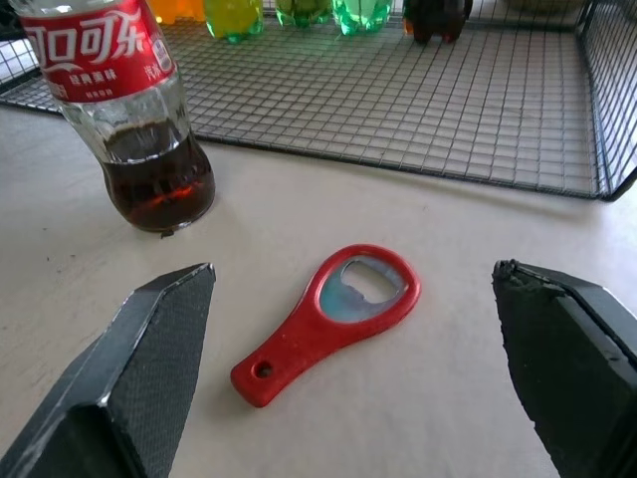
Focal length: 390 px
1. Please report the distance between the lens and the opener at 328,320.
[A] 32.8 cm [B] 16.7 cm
B
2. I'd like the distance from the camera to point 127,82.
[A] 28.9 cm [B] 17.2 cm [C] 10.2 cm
B
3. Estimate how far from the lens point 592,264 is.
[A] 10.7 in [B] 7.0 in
B
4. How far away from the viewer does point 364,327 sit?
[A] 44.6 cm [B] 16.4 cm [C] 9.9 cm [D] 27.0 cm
B
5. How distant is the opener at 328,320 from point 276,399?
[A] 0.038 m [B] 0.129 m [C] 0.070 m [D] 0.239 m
A
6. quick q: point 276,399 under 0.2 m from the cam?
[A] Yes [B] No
A
